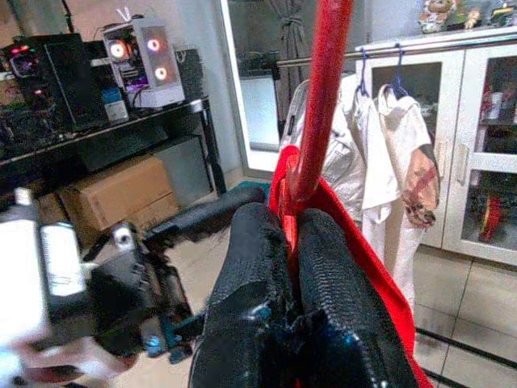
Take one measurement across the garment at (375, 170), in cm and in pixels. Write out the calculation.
Real size ~ 33.2 cm
Edge pixels: (367, 96), (384, 238)
Apparent size = sqrt((384 - 367)**2 + (238 - 96)**2) = 143 px
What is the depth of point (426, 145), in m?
0.634
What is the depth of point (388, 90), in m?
0.781
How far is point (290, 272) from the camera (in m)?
0.072
